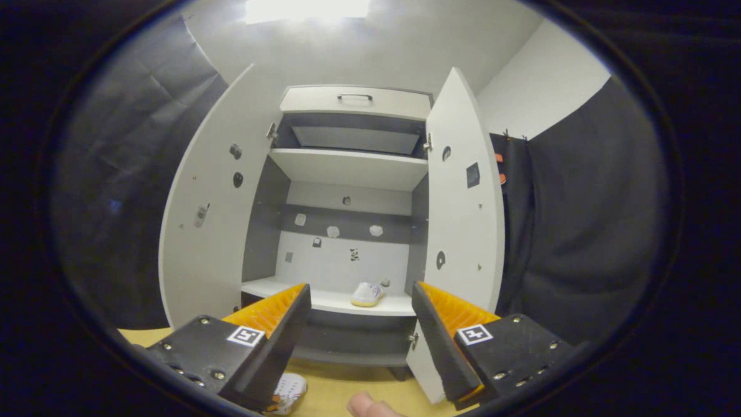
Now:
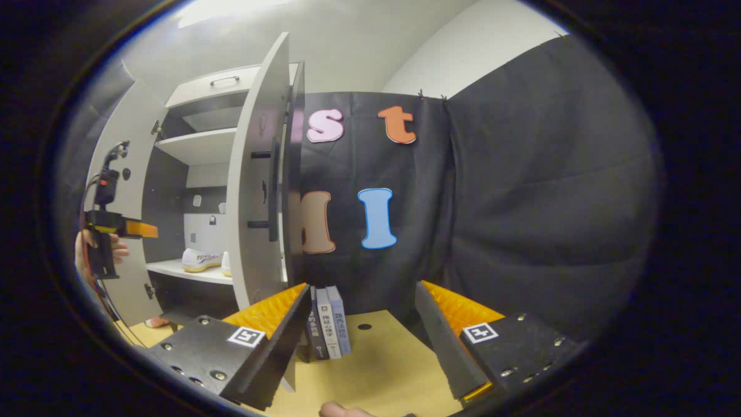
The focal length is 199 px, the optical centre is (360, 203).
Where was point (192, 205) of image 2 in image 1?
[294, 223]
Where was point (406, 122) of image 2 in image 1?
[498, 162]
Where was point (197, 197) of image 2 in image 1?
[301, 216]
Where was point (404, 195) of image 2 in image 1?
hidden
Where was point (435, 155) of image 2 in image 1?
[521, 195]
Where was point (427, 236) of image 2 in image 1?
[508, 271]
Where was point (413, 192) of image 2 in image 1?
hidden
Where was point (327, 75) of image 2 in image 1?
hidden
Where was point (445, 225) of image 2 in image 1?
[522, 261]
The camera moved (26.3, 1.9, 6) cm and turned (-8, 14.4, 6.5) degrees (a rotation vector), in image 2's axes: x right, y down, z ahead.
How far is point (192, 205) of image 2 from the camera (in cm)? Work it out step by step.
In image 1: (294, 223)
Lens distortion: too large to triangulate
Depth by eye ~ 60.8 cm
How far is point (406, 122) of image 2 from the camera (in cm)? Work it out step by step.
In image 1: (498, 162)
Lens distortion: too large to triangulate
Depth by eye ~ 106.4 cm
